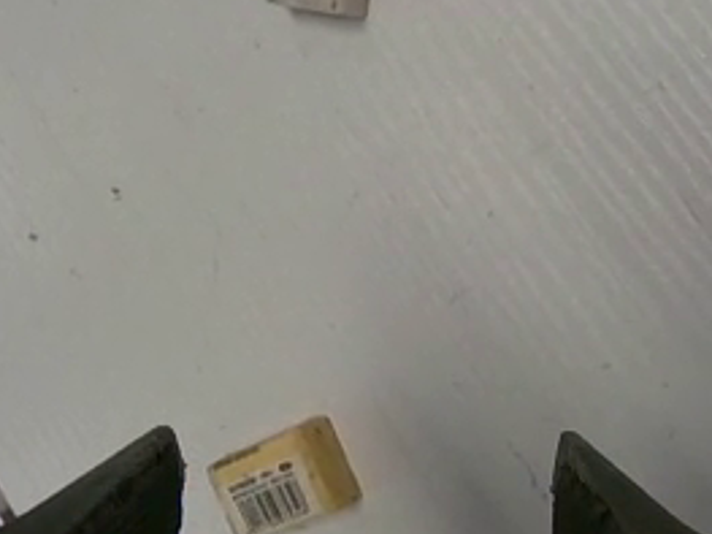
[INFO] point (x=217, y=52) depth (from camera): 10 in
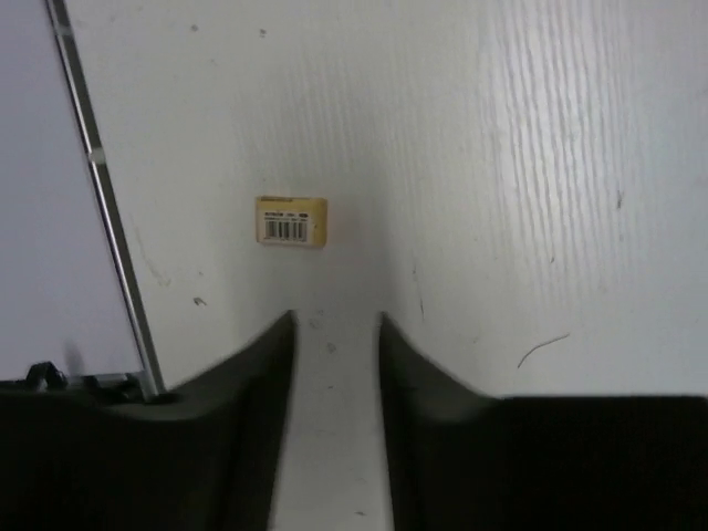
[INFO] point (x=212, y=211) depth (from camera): 9 in
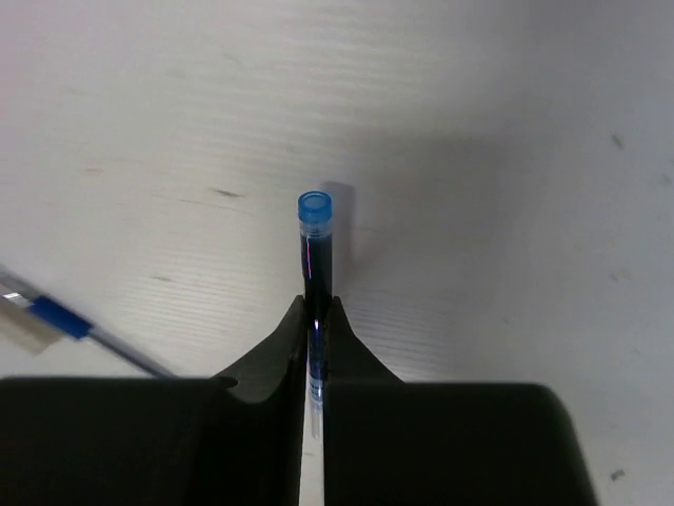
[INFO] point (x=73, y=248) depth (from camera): 7 in
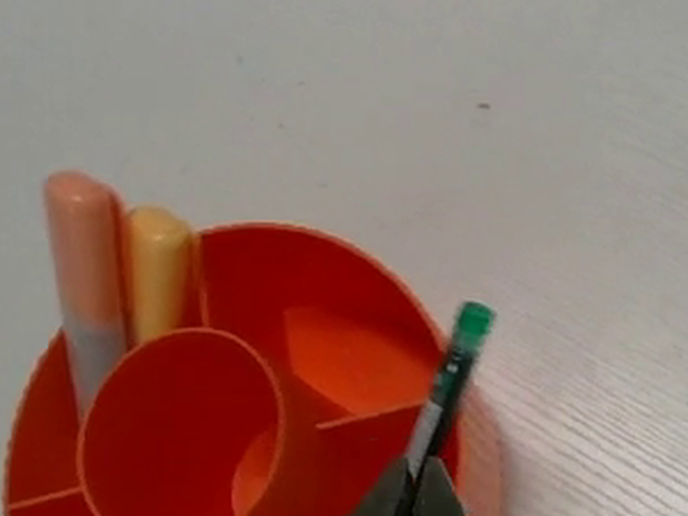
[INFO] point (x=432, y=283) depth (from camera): 14 in
